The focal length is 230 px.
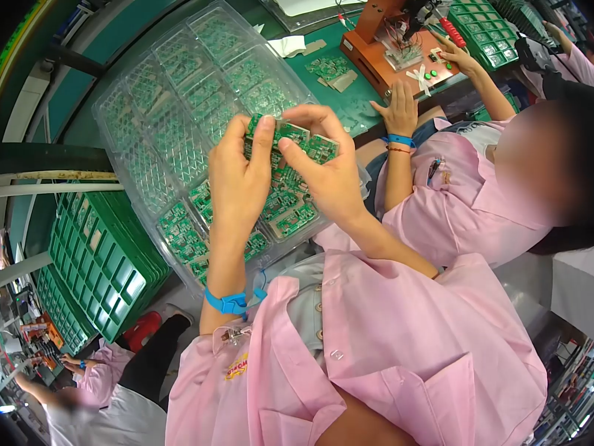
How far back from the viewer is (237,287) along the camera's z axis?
247 mm

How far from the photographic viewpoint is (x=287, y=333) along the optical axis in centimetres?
19.1

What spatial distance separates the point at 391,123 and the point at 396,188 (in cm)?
15.5

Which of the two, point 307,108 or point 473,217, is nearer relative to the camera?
point 307,108

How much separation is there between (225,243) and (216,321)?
125mm

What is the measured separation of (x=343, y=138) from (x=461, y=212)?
0.842 ft

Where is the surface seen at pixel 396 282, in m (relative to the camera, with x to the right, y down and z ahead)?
(0.095, 0.056, 0.198)

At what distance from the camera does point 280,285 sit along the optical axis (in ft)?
0.96

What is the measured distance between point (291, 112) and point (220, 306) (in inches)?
8.54

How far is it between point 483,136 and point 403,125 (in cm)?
20.0

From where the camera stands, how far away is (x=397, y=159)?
48.7 centimetres

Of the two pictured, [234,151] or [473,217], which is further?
[473,217]

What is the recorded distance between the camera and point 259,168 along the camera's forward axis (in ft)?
0.61

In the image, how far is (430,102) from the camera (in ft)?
3.64

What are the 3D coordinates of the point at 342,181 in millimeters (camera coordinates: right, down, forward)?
(40, -37, 199)

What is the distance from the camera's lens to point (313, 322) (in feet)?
0.72

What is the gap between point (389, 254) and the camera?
0.24 metres

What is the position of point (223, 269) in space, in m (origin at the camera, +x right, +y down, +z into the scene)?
(-0.074, 0.047, 0.220)

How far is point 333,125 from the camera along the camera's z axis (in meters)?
0.19

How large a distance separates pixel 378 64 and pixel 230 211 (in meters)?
0.48
